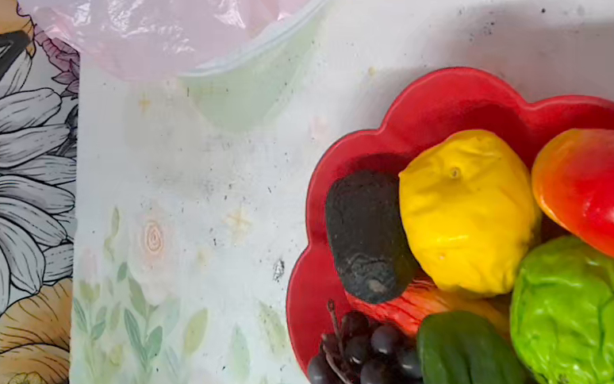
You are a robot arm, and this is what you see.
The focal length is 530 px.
Input: Tell me by how much the spot at pixel 278,241 is farther from the camera than the spot at pixel 388,226. Round it. Spell it out.
Output: sixteen centimetres
Input: Report the point-to-point distance between the spot at pixel 388,226 and the spot at pixel 247,160. Round it. Spell it out.
Output: twenty-one centimetres
Input: Check whether the distance from the camera to the spot at pixel 229,264 exceeds 90 centimetres. Yes or no?
Output: no
Input: Does the spot at pixel 247,160 or the spot at pixel 526,272 sit farther from the camera?
Output: the spot at pixel 247,160
Input: Depth ordering question: the spot at pixel 35,233 in front of the spot at pixel 136,209 relative to the camera? Yes or no?
Output: no
Input: So how far is the spot at pixel 278,241 from the spot at pixel 526,272? Round it. Spell it out.
Output: twenty-three centimetres
Input: The spot at pixel 136,209 and the spot at pixel 229,264: distance? Round it. Spell it out.
Output: sixteen centimetres
